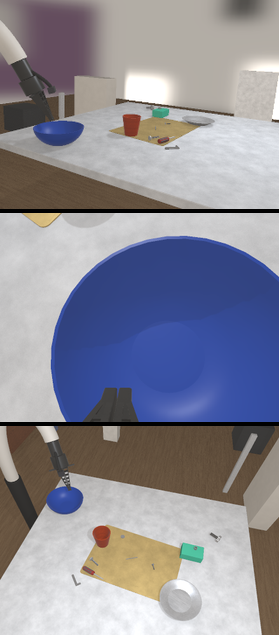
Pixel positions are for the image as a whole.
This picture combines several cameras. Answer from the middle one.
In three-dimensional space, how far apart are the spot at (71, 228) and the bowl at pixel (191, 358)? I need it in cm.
24.0 cm

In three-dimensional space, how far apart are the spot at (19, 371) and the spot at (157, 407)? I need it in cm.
16.4 cm

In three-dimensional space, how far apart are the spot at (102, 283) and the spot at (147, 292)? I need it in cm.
5.1 cm

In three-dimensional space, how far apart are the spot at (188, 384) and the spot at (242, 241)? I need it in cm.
18.6 cm

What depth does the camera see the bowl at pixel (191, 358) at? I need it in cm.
18.4 cm

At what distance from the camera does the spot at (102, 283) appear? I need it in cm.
17.1 cm

